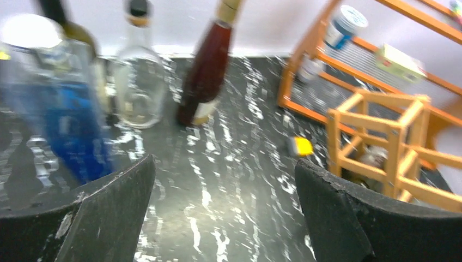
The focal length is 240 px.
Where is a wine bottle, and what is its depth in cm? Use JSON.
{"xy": [202, 81], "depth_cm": 39.1}
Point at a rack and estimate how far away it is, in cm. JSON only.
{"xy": [310, 46], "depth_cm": 55.0}
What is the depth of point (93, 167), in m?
0.327
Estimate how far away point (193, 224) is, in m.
0.431
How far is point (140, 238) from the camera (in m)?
0.395
